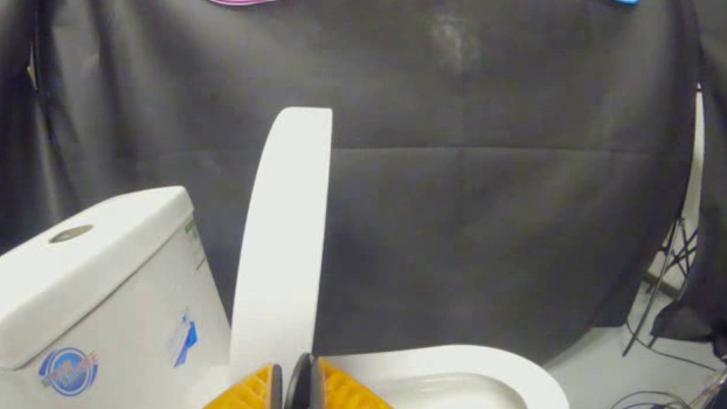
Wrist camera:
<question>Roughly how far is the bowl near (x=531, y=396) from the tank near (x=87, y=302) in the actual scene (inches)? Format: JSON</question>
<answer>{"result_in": 20.6}</answer>
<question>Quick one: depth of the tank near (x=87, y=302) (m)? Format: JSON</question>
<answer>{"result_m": 0.210}</answer>
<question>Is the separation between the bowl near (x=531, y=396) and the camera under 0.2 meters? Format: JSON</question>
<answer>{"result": false}</answer>
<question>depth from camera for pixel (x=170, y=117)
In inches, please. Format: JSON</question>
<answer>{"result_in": 26.2}</answer>
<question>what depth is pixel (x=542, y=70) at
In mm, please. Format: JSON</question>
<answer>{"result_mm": 675}</answer>
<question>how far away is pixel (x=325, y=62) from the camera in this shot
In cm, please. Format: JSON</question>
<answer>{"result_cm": 66.2}</answer>
